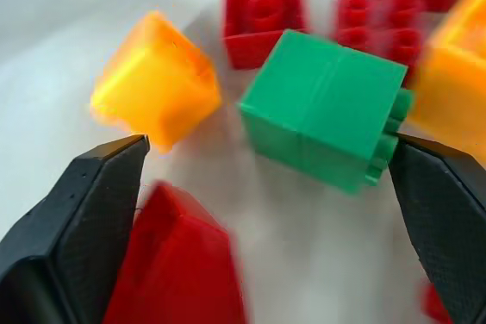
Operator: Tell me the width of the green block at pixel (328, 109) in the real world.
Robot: Roughly 4.0 cm.
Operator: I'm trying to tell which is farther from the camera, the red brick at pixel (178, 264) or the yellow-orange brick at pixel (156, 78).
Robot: The yellow-orange brick is the farther one.
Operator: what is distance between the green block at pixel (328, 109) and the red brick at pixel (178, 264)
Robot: Somewhere around 5.4 cm.
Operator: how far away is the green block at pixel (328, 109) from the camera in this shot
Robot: Around 9.0 cm.
